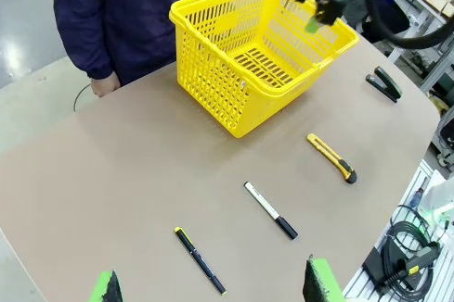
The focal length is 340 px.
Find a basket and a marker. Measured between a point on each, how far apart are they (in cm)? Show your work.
Basket: pixel (221, 31), depth ≈ 69.2 cm
Marker: pixel (280, 221), depth ≈ 58.8 cm
Difference across the image ≈ 40.7 cm
Depth difference = 69.2 - 58.8 = 10.4 cm
Straight-line distance = √(difference across the image² + depth difference²) = √(40.7² + 10.4²) = 42.0 cm
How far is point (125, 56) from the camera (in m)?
0.834
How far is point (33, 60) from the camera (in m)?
1.843
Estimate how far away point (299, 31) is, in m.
0.722
